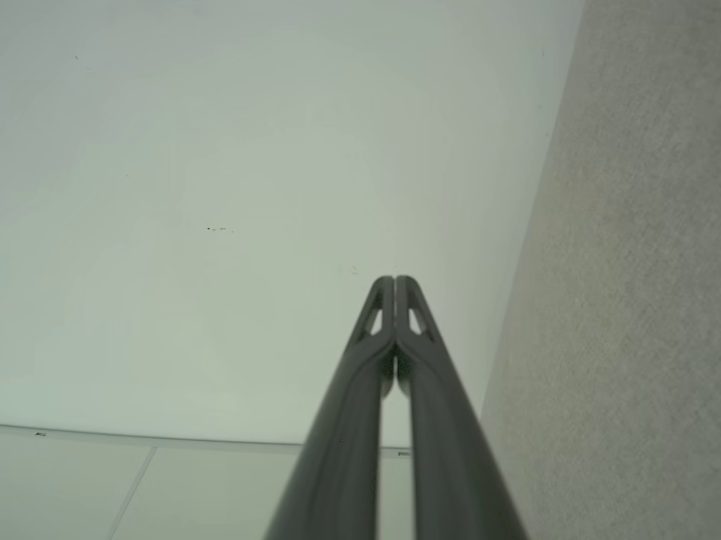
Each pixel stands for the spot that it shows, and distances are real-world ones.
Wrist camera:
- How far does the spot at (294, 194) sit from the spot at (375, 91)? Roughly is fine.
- 20 centimeters
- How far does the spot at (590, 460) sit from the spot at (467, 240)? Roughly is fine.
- 45 centimeters
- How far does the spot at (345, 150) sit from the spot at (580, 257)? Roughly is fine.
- 41 centimeters
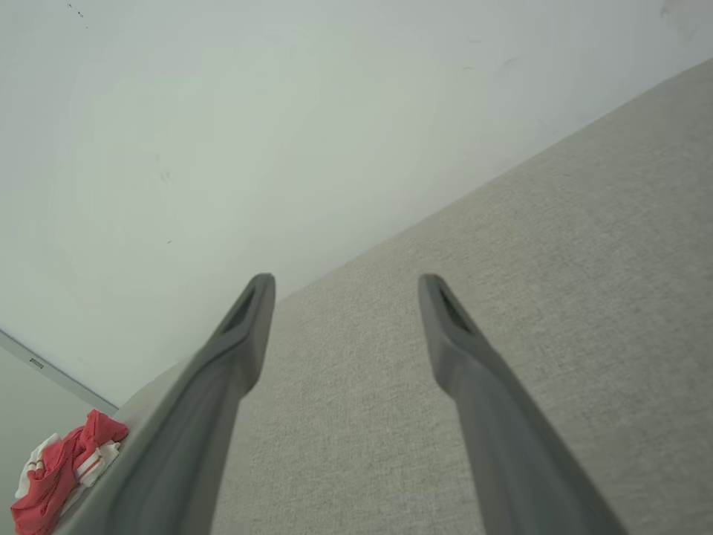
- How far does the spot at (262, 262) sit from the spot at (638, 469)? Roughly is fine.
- 64 centimeters
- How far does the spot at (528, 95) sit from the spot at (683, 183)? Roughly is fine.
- 33 centimeters
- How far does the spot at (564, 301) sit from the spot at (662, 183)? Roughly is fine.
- 12 centimeters
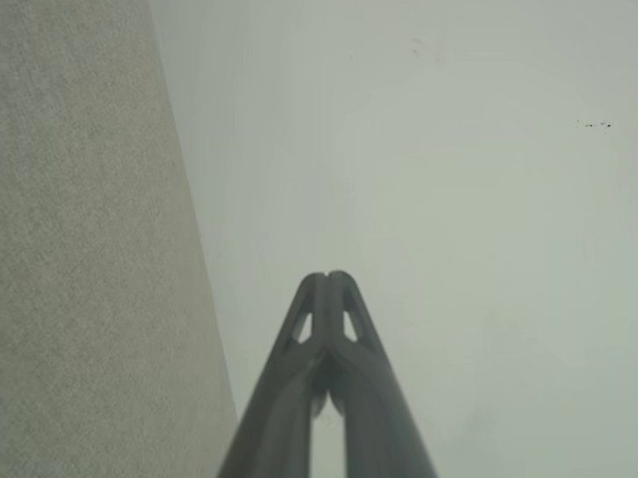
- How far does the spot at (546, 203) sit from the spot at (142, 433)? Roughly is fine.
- 46 centimeters
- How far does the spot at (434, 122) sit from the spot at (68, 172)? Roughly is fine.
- 36 centimeters
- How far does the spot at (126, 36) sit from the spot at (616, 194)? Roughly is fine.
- 51 centimeters
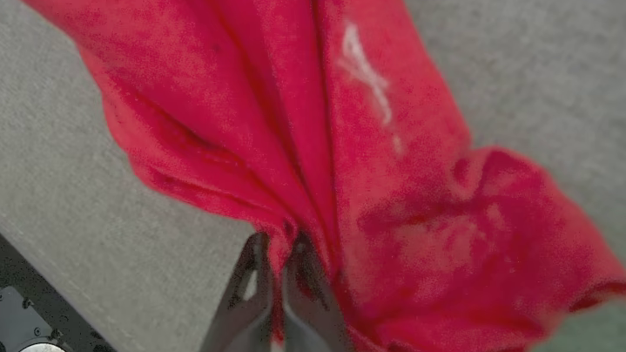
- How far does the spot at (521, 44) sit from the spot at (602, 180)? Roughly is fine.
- 3 centimeters
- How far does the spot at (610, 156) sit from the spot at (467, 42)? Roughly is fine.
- 4 centimeters
